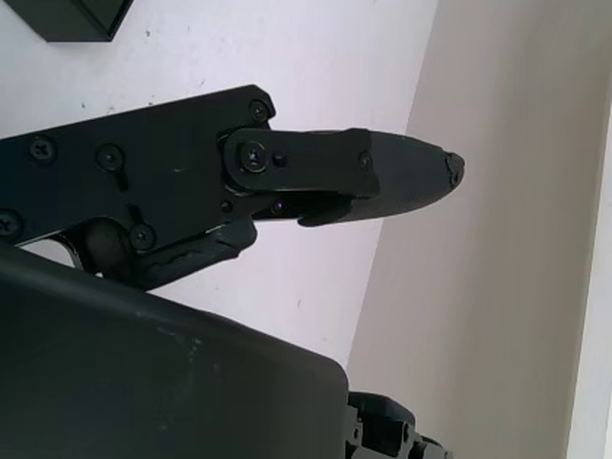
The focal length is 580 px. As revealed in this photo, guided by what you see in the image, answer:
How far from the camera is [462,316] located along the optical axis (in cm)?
60.1

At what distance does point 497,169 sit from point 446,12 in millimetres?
230

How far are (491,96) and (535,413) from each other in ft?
1.156

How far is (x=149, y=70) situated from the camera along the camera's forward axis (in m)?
0.305

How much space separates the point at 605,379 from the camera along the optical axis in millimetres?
431

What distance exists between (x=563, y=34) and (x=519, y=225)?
0.238m

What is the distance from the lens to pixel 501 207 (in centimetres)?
62.2

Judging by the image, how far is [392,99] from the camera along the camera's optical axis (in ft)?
2.093

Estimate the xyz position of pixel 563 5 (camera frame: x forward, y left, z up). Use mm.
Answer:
(671, -305, 266)

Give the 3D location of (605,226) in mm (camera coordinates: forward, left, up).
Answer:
(465, -244, 2)

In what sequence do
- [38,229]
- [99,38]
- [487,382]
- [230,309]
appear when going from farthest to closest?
[487,382], [230,309], [99,38], [38,229]

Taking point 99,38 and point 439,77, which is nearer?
point 99,38

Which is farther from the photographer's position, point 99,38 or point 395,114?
point 395,114

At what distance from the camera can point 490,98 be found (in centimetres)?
66.9

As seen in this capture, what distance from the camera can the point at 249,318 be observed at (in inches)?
17.24

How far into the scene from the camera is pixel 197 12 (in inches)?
13.07

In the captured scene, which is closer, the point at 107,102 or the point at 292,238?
the point at 107,102

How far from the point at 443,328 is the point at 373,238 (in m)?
0.126

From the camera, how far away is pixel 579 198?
0.597m

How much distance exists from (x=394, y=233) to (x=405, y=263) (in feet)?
0.123

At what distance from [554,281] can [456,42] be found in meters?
0.318

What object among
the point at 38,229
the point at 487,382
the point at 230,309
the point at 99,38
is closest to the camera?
the point at 38,229

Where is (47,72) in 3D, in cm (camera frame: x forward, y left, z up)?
(25.1, 11.5, 7.0)
